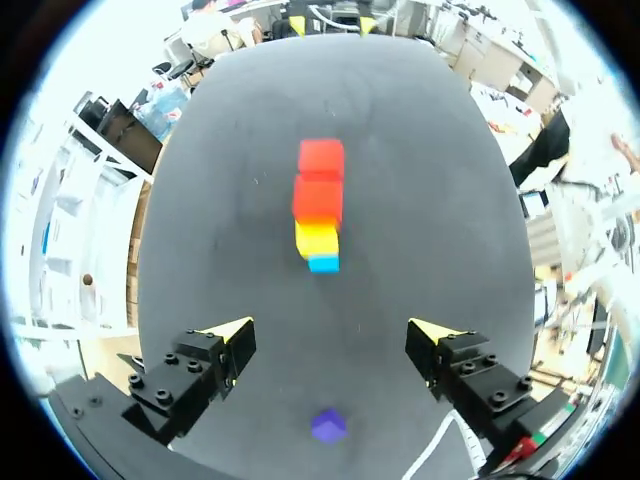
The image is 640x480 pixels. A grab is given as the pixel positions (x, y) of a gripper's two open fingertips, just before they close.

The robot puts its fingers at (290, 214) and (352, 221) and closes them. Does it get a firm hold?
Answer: Yes

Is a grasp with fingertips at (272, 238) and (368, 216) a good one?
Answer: Yes

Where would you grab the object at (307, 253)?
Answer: [[288, 201], [354, 206]]

